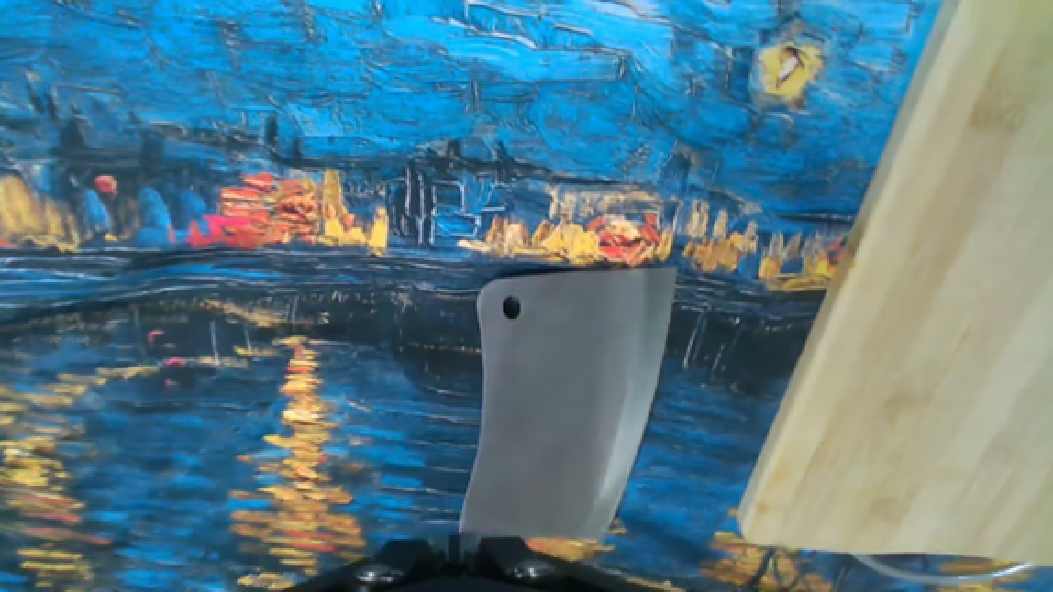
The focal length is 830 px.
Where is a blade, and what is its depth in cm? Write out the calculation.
Location: (573, 323)
Edges: (485, 394), (650, 406)
Size in pixels = √((650 - 485)² + (406 - 394)²) = 165 px
Real size ≈ 8.1 cm
Depth = focal length × real size / size in pixels = 830 × 8.1 / 165 = 40.7 cm
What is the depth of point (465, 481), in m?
0.44
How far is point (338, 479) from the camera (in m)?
0.44
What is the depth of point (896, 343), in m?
0.36
